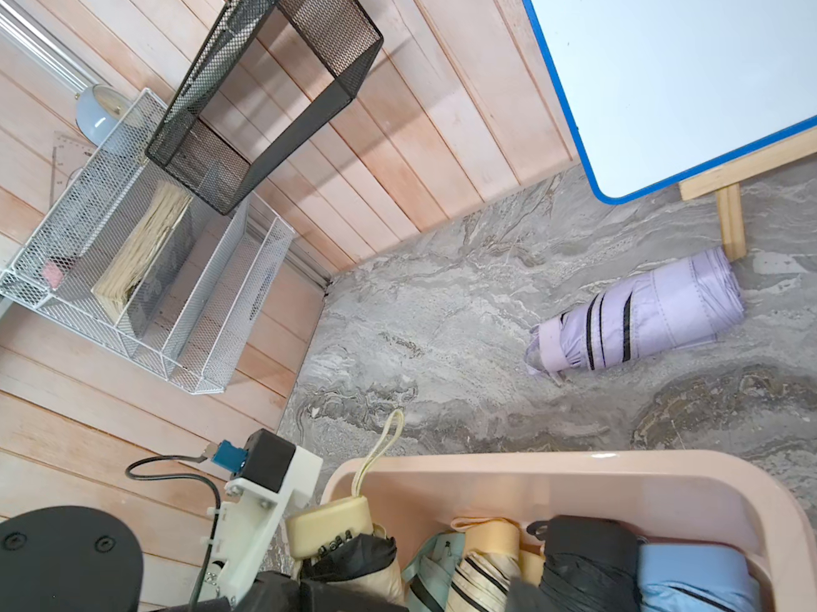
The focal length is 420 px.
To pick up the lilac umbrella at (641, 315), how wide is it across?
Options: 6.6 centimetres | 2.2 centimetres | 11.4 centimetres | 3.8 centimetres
6.6 centimetres
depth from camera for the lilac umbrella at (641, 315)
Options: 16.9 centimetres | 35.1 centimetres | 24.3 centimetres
35.1 centimetres
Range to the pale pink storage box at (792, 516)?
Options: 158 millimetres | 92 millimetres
158 millimetres
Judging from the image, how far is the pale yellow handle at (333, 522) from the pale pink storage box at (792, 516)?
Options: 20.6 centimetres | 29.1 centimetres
20.6 centimetres
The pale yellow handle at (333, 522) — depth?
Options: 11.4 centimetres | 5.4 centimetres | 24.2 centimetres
24.2 centimetres
